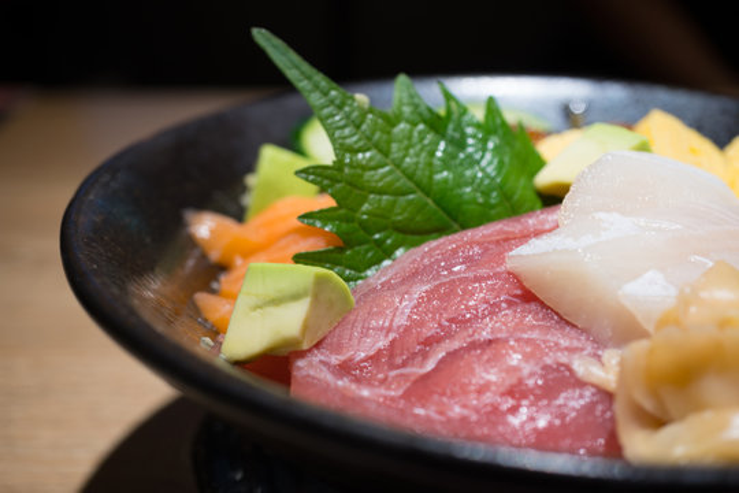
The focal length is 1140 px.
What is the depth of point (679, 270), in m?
0.197
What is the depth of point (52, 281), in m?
0.336
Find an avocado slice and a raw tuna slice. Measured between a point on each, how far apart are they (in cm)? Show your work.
Avocado slice: pixel (283, 310), depth ≈ 20.2 cm
Raw tuna slice: pixel (461, 351), depth ≈ 19.7 cm
Gap in the image plane ≈ 3.2 cm
Depth gap = 20.2 - 19.7 = 0.5 cm
Straight-line distance = √(gap in the image plane² + depth gap²) = √(3.2² + 0.5²) = 3.2 cm
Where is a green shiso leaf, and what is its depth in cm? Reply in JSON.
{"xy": [405, 169], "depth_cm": 24.9}
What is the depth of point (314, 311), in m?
0.201
